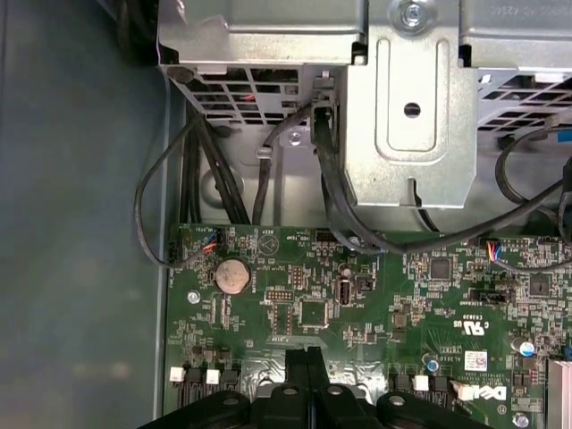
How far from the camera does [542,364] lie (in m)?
0.20

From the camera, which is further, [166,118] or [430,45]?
[166,118]

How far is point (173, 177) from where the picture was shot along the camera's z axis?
220mm

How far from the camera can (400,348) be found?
0.21 meters

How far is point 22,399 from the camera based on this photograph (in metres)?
0.11

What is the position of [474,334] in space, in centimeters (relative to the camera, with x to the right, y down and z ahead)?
(11.2, 6.9, 20.7)

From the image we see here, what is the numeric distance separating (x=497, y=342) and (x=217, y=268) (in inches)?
6.69

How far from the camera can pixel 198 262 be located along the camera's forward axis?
214mm

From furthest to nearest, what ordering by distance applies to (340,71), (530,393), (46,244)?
(530,393) → (340,71) → (46,244)

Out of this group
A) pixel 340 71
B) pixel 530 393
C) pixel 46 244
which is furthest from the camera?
pixel 530 393

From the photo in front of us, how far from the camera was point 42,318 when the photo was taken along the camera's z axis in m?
0.11

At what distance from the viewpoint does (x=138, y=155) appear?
17.5 centimetres

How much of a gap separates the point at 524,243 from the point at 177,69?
0.21m

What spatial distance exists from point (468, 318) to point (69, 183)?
215mm

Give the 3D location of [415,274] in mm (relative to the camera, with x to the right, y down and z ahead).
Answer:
(77, 33, 209)

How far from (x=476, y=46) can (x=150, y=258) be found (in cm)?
17.3

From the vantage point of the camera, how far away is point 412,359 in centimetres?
20.8

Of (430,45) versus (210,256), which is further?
(210,256)

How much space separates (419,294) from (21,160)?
199mm

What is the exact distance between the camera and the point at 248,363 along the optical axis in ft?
0.69

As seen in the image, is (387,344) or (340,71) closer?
(340,71)

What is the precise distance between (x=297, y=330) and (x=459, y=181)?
0.13m

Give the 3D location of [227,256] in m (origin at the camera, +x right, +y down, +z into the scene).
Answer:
(-0.034, 0.023, 0.214)
